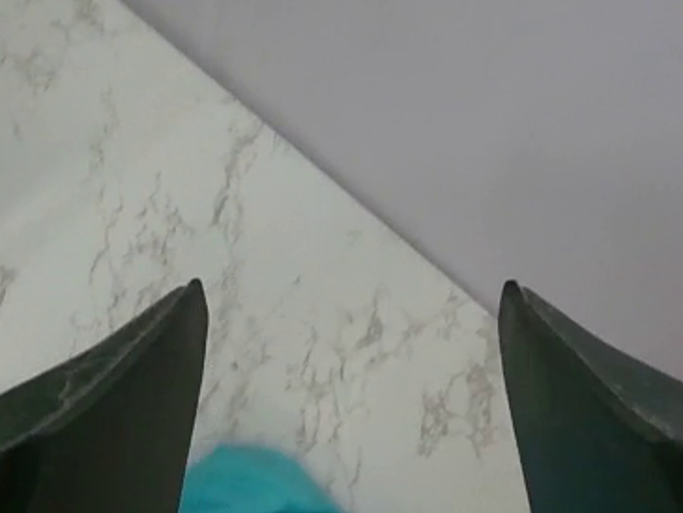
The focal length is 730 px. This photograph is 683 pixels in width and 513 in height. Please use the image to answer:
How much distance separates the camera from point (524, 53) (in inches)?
16.68

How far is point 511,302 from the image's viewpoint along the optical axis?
5.51 inches

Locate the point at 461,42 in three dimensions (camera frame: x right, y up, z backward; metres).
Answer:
(0.074, 0.133, -0.443)

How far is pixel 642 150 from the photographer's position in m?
0.428

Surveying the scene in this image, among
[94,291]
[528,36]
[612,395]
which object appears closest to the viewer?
[612,395]

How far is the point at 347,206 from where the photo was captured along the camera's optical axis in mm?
601

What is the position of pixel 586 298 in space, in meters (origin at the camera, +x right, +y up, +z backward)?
(0.184, -0.031, -0.547)

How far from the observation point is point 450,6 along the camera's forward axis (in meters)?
0.428

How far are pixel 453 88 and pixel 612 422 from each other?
41.1 centimetres

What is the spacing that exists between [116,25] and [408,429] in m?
0.390

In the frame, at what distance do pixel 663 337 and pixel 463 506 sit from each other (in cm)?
19.1

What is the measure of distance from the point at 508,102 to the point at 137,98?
285 mm

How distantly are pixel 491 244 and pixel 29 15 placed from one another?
0.395m

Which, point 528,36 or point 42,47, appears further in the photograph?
point 42,47

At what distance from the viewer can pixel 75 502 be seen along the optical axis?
0.280ft

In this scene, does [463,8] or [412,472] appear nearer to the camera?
[463,8]

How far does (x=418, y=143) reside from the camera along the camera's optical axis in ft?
1.730

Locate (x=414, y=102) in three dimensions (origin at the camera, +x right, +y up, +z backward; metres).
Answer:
(0.051, 0.107, -0.501)

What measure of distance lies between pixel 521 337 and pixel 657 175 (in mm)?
347

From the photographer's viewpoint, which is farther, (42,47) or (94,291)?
(42,47)

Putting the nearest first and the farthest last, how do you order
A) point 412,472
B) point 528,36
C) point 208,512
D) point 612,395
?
1. point 612,395
2. point 528,36
3. point 208,512
4. point 412,472

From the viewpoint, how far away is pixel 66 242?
503 millimetres

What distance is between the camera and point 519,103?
1.484 feet
